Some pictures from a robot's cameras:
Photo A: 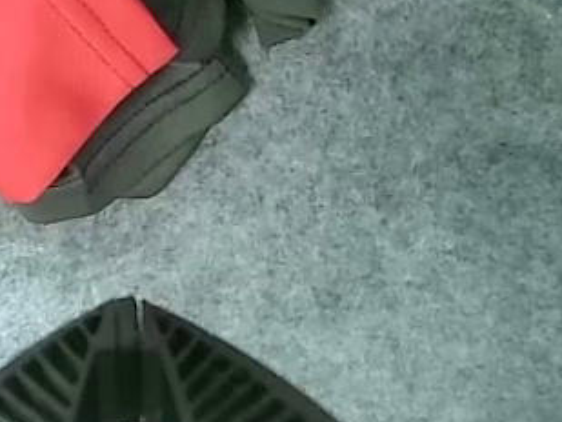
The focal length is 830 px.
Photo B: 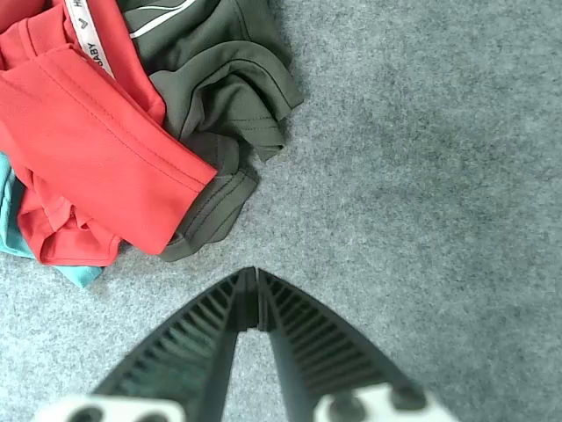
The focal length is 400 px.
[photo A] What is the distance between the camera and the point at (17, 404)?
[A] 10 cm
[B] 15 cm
A
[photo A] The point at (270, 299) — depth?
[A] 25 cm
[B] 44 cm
A
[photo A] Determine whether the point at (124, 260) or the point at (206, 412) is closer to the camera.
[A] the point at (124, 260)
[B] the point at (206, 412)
B
